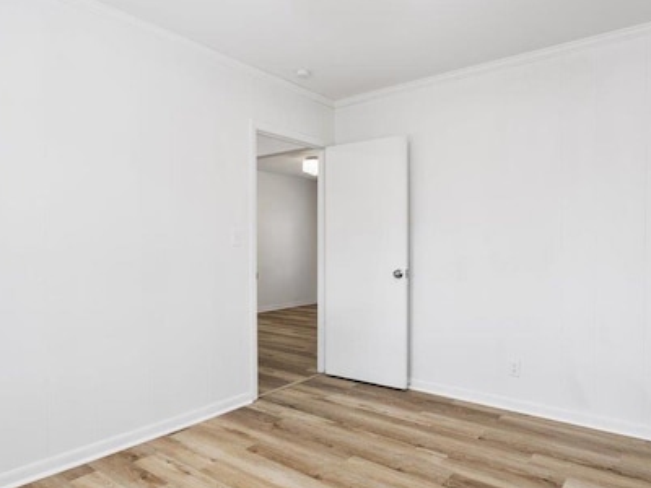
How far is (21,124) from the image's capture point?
93.9 inches

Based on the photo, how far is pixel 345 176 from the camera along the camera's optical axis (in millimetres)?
4018

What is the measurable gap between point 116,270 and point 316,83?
7.12 ft

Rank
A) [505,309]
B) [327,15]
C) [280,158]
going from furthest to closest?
[280,158] → [505,309] → [327,15]

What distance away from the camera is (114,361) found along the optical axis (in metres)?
2.69

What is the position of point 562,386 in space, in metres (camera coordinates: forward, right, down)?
(2.87, 1.63, 0.98)

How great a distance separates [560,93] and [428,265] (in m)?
1.57

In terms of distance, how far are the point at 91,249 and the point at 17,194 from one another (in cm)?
44

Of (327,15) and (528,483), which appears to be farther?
(327,15)

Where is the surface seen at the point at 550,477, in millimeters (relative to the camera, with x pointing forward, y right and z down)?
(2158, 1171, 1211)

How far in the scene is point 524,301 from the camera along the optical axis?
3060 millimetres

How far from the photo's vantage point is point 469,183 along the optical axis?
3358 mm

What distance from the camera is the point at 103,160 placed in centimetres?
267

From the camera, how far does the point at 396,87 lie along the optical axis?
3.78 metres

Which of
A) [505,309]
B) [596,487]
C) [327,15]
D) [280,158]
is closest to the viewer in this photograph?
[596,487]

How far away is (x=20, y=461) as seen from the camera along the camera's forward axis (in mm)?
2330

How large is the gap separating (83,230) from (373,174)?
2.20 meters

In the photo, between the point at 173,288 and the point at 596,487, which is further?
the point at 173,288

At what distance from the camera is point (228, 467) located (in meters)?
2.41

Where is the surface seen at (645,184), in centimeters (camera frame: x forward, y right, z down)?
(259, 199, -37)

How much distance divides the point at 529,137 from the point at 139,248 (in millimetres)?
2719

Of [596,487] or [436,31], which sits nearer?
[596,487]

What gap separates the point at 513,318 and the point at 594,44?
191 centimetres
